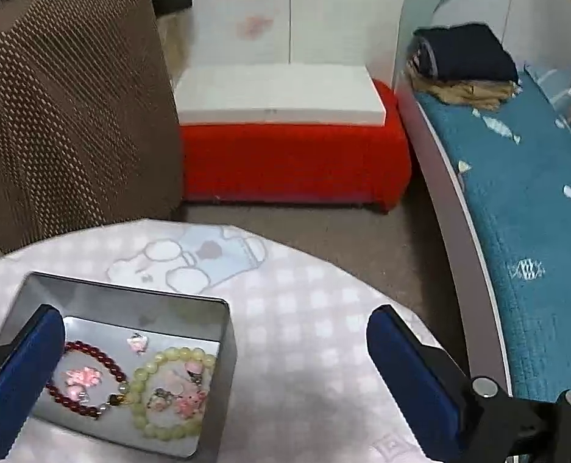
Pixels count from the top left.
The photo places the pink checked cloth @ (x=308, y=355) at a depth of 10.2 in.
The photo places the grey metal tin @ (x=216, y=386) at a depth of 7.2 in.
The photo places the point at (x=370, y=409) at a depth of 9.2 in.
The photo places the red bench @ (x=289, y=160) at a depth of 42.9 in.
The photo places the brown-draped cabinet @ (x=33, y=100) at a depth of 18.1 in.
The photo places the point at (x=314, y=448) at a depth of 8.5 in.
